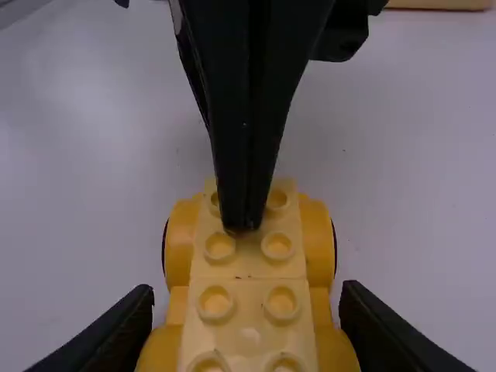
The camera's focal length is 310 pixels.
- the small yellow plastic block located at x=246, y=325 left/right from fingers (mm; count right as positive): -1
- distance camera to the small yellow plastic block located at x=246, y=325 (mm): 74
